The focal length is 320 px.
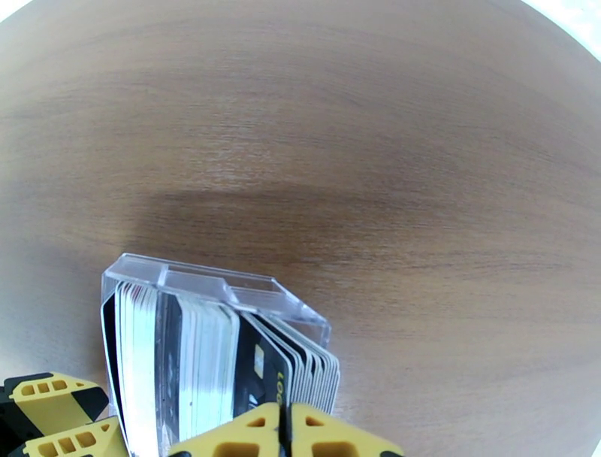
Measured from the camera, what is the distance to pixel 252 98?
161mm

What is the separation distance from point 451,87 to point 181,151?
0.169 meters

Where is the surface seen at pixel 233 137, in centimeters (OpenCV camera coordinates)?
(-3.4, -5.9, 16.2)

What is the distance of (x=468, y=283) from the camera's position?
0.169m

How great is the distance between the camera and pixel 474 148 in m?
0.165

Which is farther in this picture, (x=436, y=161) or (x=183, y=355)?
(x=436, y=161)

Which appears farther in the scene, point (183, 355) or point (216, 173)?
point (216, 173)

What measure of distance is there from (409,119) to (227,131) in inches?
4.09

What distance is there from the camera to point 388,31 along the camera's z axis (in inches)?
6.26

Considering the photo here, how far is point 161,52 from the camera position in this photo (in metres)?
0.158

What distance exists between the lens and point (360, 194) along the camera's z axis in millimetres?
166

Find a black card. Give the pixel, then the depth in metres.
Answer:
(265,376), 0.098 metres

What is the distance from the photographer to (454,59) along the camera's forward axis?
6.32 inches

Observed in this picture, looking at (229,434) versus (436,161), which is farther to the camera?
(436,161)

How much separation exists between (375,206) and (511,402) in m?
0.190

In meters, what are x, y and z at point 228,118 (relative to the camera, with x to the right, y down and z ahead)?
(-0.038, -0.071, 0.162)

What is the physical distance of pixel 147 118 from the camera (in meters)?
0.161

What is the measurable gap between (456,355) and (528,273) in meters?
0.077

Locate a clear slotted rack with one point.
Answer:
(218, 286)
